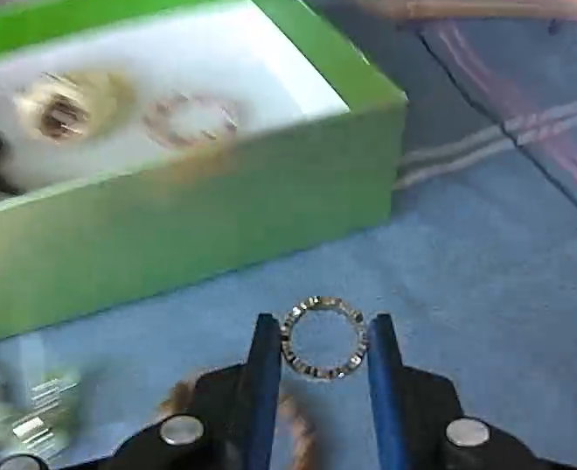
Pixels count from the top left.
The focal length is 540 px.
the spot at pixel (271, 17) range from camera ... 33.7 cm
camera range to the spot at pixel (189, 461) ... 7.9 cm
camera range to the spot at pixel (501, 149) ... 30.1 cm
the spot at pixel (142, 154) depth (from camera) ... 29.7 cm
